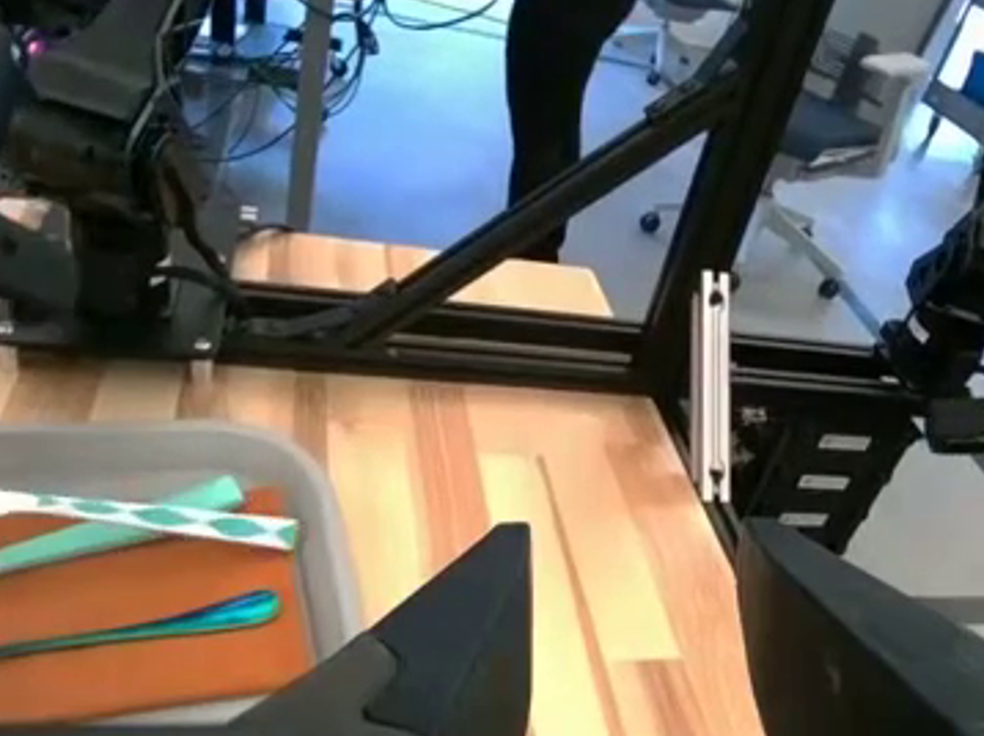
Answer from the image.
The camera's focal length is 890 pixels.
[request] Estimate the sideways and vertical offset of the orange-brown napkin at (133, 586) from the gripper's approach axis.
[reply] left 0.210 meters / down 0.162 meters
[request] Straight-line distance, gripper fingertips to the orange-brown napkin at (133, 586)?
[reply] 0.370 meters
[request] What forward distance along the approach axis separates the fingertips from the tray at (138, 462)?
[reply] 0.341 meters
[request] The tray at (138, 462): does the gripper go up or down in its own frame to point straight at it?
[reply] down
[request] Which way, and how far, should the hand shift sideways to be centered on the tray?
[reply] left 0.240 meters
